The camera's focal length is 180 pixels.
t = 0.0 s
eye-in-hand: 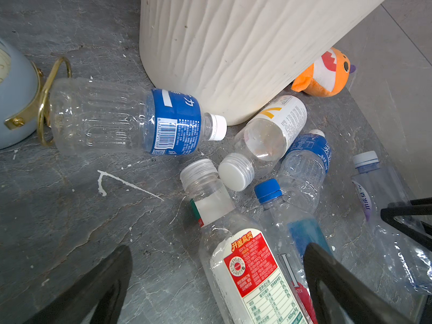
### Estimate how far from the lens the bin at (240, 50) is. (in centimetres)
16.3 centimetres.

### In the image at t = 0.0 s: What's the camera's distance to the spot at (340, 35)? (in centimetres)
17.2 centimetres.

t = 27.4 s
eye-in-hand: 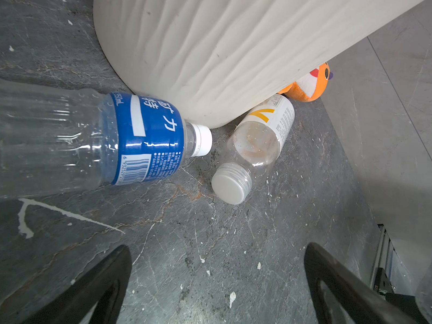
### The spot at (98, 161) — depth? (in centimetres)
10.8 centimetres.

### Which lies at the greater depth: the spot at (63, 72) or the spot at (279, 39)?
The spot at (63, 72).

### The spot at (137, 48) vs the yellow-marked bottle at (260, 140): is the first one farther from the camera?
No.

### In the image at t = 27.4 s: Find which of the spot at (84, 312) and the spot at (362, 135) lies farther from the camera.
The spot at (362, 135).

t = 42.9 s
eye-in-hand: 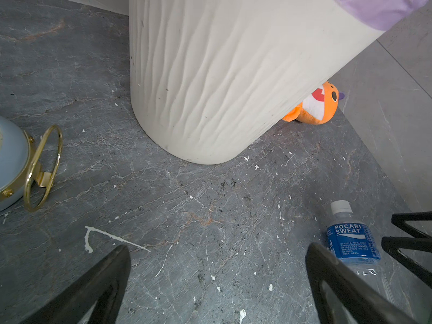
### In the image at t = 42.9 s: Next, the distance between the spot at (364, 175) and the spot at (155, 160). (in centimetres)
55.2 centimetres.

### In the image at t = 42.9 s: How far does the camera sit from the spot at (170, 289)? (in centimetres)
19.9 centimetres.

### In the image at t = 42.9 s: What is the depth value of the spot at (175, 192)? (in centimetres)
24.5 centimetres.

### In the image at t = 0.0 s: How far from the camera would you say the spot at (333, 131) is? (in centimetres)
44.4 centimetres.

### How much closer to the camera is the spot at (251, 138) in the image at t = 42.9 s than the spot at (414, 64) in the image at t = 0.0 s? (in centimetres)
27.6 centimetres.

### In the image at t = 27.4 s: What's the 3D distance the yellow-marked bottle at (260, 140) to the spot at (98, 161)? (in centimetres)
15.4 centimetres.

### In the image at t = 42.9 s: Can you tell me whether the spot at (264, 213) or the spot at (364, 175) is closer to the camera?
The spot at (264, 213).

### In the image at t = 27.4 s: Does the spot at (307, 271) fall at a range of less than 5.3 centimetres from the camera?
No.

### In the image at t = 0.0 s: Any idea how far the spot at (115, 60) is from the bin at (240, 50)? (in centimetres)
17.4 centimetres.

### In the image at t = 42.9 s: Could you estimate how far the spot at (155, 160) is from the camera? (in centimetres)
25.2 centimetres.

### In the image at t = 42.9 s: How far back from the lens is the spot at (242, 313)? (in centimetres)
21.8 centimetres.

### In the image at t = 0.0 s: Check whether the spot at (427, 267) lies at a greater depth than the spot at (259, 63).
Yes.

